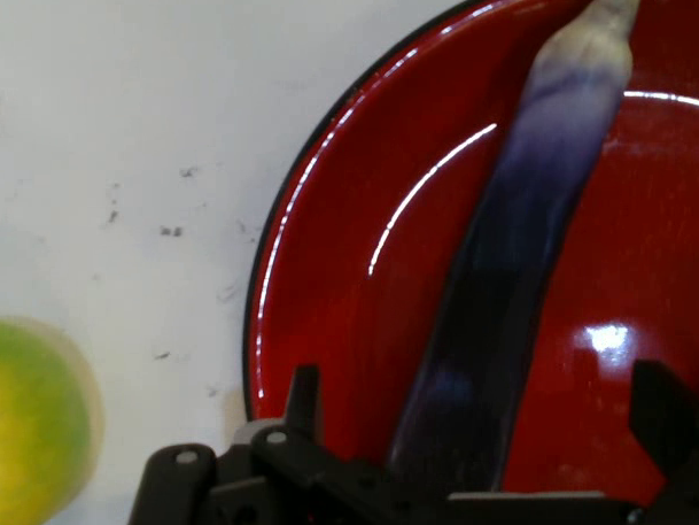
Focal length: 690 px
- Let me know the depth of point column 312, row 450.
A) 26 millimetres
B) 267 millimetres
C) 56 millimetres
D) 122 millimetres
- D
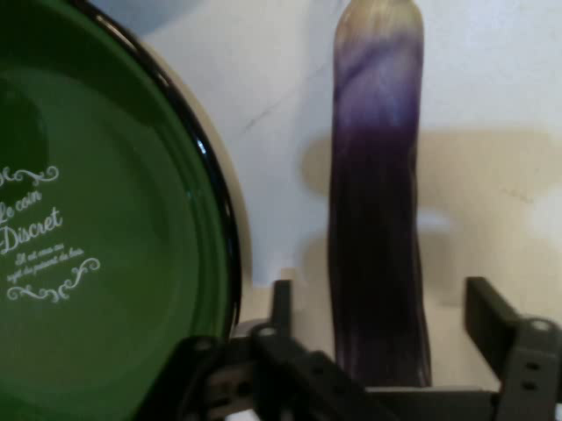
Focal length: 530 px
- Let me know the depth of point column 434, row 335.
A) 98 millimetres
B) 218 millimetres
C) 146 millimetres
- B
